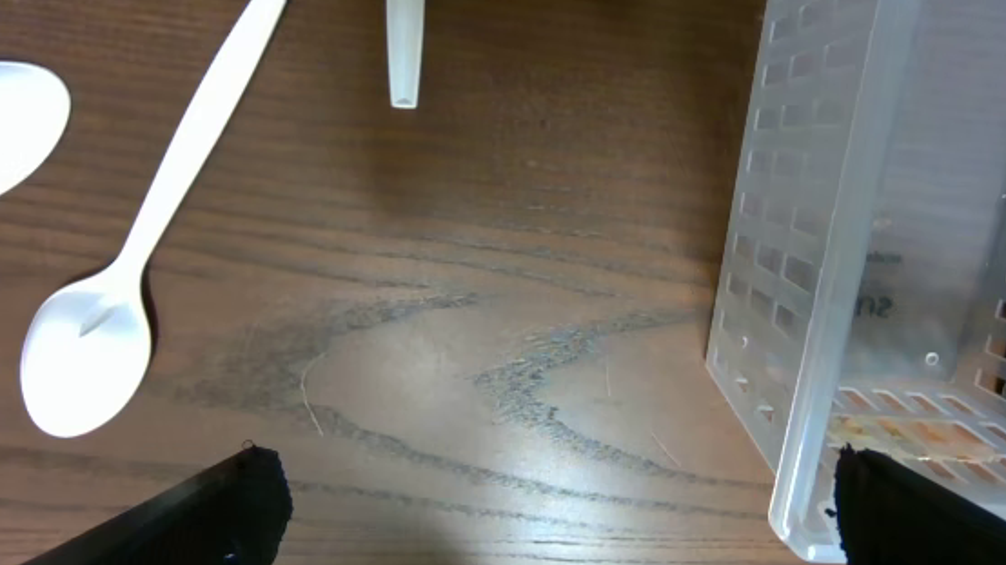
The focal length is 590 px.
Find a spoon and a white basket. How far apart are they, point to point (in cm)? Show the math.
Spoon: pixel (19, 97), depth ≈ 17.6 cm
White basket: pixel (932, 206), depth ≈ 21.2 cm
Gap across the image ≈ 30.0 cm
Depth gap = 21.2 − 17.6 = 3.6 cm
Distance = √(gap across the image² + depth gap²) = √(30.0² + 3.6²) = 30.2 cm
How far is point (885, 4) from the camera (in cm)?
11.3
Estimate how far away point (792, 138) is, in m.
0.16
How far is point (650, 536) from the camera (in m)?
0.23
